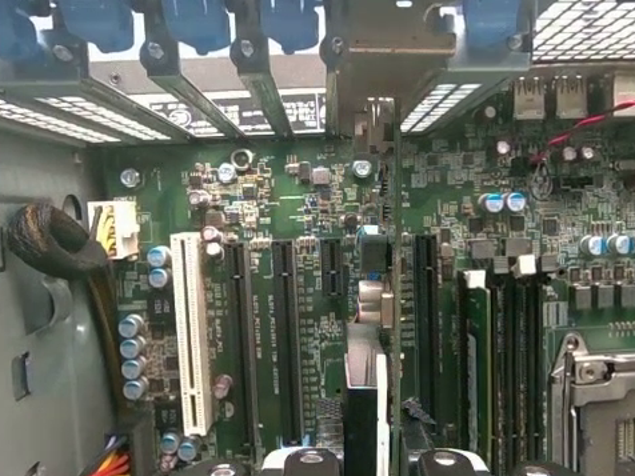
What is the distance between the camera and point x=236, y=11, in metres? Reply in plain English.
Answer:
Point x=236, y=11 sits about 0.115 m away.
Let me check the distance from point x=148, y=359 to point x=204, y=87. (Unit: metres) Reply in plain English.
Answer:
Straight line: 0.140 m.
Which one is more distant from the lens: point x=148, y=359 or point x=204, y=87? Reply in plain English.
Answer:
The more distant is point x=148, y=359.
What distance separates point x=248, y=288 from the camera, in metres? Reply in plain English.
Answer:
Estimated at 0.228 m.
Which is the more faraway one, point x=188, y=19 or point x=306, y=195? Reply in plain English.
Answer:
Point x=306, y=195 is the more distant one.
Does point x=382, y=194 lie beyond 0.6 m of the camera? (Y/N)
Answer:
N.
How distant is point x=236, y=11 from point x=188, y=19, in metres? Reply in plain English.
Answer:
That's roughly 0.012 m.
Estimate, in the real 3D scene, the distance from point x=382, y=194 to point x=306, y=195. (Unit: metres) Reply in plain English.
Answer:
Around 0.033 m.
